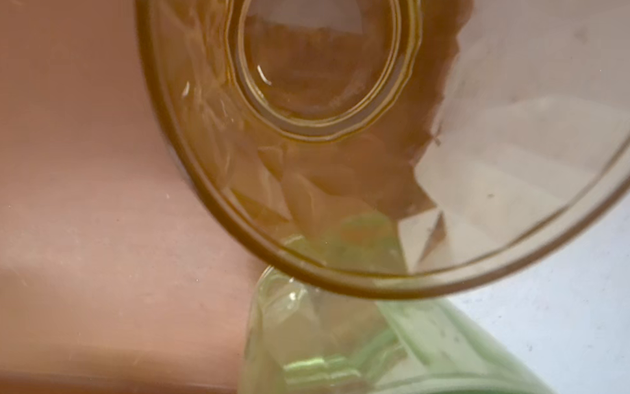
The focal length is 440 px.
Of the point at (103, 312) and the point at (30, 132), the one farther from the camera is the point at (103, 312).
Of the point at (623, 238) and the point at (98, 275), the one nearer the lens is the point at (98, 275).
In this image, the depth of the point at (411, 82) is roughly 160 millimeters.
Taking depth into account, the point at (103, 312) and the point at (30, 132) are 71 millimeters apart.
In the comparison between the point at (510, 270) and the point at (5, 290), the closer to the camera is the point at (510, 270).
